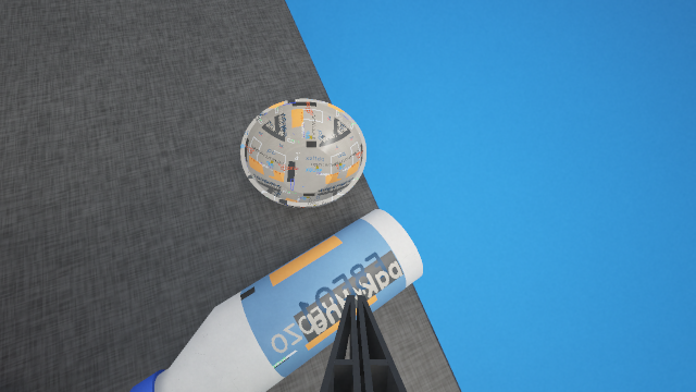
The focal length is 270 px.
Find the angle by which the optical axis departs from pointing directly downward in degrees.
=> 23
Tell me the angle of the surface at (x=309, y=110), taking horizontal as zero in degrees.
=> 70
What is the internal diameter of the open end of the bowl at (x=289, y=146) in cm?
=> 9
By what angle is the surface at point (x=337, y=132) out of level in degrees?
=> 58
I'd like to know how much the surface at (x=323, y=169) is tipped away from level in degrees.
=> 0
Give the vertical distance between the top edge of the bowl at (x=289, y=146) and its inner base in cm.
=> 4
